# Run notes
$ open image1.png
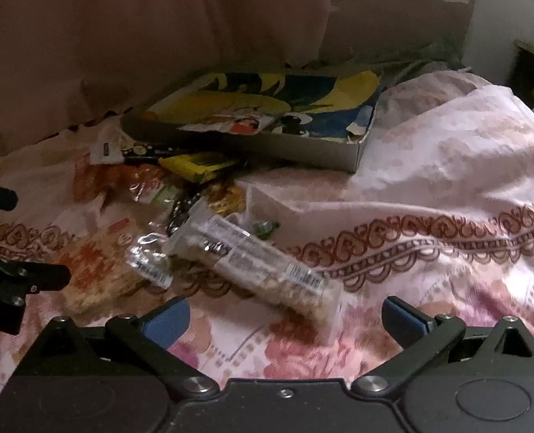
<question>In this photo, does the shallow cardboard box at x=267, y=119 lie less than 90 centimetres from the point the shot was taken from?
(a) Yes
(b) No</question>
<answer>(a)</answer>
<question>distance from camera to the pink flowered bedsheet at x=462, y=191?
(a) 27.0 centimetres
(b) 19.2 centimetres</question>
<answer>(a)</answer>
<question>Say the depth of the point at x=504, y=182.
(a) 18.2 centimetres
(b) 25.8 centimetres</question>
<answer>(b)</answer>
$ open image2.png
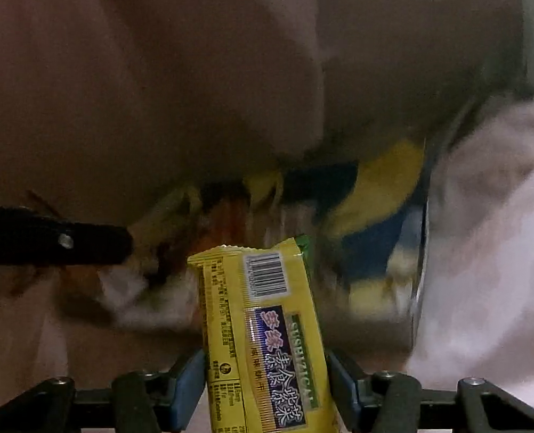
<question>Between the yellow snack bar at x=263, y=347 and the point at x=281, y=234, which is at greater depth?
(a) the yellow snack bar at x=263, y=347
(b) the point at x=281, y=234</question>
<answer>(b)</answer>
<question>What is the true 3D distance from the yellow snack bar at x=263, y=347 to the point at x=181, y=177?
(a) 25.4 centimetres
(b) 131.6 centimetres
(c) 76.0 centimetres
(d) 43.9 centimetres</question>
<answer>(d)</answer>
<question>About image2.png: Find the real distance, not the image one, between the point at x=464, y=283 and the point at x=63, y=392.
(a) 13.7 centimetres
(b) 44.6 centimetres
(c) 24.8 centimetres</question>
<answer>(c)</answer>
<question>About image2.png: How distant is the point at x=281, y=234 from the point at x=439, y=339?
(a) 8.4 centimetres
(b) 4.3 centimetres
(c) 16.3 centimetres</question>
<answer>(c)</answer>
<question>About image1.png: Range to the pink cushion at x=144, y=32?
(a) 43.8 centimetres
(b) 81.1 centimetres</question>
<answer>(a)</answer>
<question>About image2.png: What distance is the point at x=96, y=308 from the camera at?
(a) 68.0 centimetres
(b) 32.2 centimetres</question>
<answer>(b)</answer>
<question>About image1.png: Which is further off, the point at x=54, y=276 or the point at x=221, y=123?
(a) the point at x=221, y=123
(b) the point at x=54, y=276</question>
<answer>(a)</answer>
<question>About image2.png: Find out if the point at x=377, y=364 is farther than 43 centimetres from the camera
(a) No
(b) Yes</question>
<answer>(a)</answer>
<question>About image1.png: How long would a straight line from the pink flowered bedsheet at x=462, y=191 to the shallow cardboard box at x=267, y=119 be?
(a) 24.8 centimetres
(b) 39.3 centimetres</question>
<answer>(a)</answer>
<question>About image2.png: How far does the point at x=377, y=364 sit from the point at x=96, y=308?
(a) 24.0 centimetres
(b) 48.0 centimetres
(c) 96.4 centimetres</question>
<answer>(a)</answer>
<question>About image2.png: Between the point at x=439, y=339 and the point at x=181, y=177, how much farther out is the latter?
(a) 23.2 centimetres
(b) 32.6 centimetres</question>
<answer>(b)</answer>
